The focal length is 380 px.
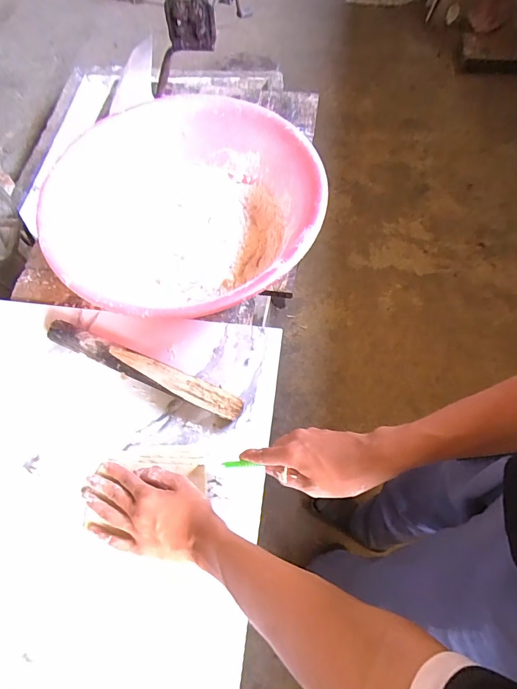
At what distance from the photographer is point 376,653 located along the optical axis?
0.717 feet

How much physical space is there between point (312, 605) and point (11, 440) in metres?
0.459

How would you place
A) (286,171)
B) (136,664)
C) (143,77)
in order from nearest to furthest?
1. (136,664)
2. (286,171)
3. (143,77)

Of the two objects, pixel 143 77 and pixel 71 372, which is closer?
pixel 71 372

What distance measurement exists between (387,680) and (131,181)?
70.5 cm

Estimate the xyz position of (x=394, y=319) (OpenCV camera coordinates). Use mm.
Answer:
(566, -105, 1563)

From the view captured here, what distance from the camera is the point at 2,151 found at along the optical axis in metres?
2.060

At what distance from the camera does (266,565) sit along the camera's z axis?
32.4 cm

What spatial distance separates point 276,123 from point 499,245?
5.091 ft

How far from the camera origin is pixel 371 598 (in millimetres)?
670

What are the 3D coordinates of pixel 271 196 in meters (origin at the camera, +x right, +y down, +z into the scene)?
(0.023, -0.261, 0.665)

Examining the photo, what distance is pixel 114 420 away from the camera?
1.710 feet

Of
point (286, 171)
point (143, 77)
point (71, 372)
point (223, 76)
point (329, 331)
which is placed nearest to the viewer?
point (71, 372)

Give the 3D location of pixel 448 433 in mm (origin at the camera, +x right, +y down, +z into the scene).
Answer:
(178, 84, 353)

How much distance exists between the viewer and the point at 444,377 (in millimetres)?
1464

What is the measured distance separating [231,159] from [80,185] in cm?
26.3

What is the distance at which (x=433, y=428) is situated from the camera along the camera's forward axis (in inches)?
14.21

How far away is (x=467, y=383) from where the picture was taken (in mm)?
1466

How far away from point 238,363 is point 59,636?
0.381 m

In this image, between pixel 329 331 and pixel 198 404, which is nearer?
pixel 198 404

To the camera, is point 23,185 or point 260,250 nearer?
point 260,250

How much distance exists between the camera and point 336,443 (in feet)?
1.305

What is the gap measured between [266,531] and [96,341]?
3.029 feet
